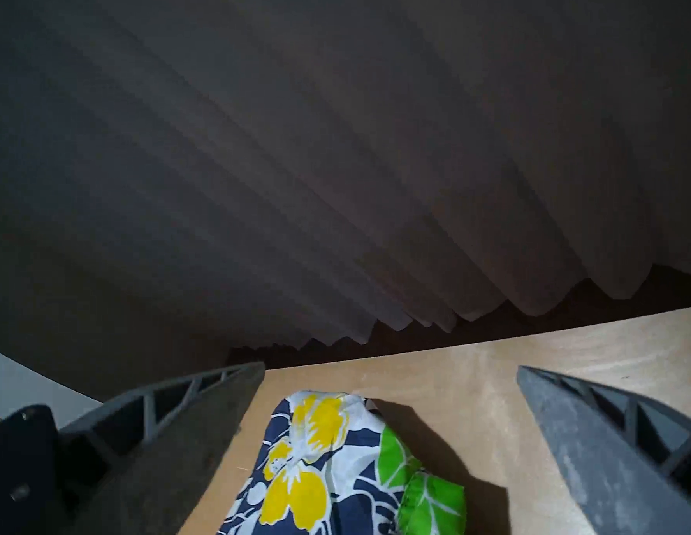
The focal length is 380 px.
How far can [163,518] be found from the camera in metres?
0.069

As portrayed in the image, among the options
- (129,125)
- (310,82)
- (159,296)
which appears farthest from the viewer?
(159,296)

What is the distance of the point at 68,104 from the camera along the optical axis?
0.991 m

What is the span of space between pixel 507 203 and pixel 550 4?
1.503 ft

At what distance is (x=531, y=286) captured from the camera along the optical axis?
3.631 ft

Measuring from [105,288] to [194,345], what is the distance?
0.603 meters

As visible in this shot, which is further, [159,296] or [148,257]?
[159,296]

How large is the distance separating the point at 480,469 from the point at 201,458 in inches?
10.90

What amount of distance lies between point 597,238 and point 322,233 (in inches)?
29.99

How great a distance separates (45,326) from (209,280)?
0.987 m

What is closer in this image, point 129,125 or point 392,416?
point 392,416

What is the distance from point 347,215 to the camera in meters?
1.064

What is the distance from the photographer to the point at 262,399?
588 mm

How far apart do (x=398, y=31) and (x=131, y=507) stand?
743 millimetres

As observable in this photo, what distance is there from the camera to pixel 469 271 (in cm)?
112.8

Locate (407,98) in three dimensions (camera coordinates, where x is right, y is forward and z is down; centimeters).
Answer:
(11.9, 73.1, -33.9)

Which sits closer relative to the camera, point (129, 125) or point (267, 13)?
point (267, 13)

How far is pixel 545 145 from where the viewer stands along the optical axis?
706 mm

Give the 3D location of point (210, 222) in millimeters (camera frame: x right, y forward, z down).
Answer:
(-451, 1278, -149)

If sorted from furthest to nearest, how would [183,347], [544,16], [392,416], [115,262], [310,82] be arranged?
[183,347], [115,262], [310,82], [544,16], [392,416]

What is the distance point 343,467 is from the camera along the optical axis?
0.299 m

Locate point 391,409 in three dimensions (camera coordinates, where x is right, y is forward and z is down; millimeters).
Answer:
(47, 392, 149)

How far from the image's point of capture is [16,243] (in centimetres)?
179.4
